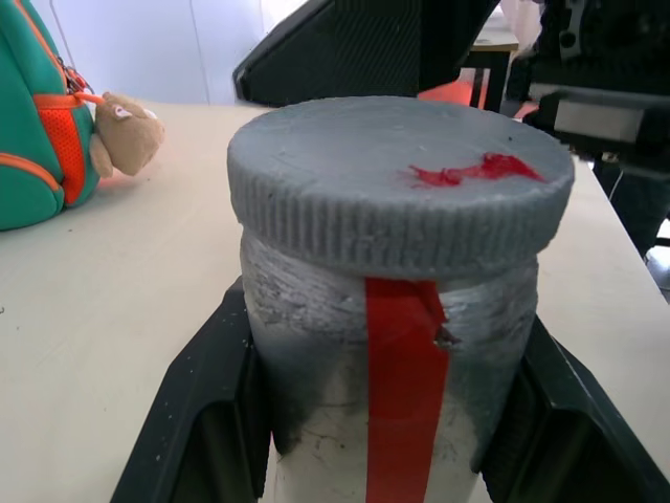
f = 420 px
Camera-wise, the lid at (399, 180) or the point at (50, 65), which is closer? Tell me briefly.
The lid at (399, 180) is in front.
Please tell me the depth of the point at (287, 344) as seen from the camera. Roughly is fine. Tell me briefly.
It's roughly 2 inches from the lens.
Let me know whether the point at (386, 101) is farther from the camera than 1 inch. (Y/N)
Y.
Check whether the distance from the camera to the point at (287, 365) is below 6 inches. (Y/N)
Y.
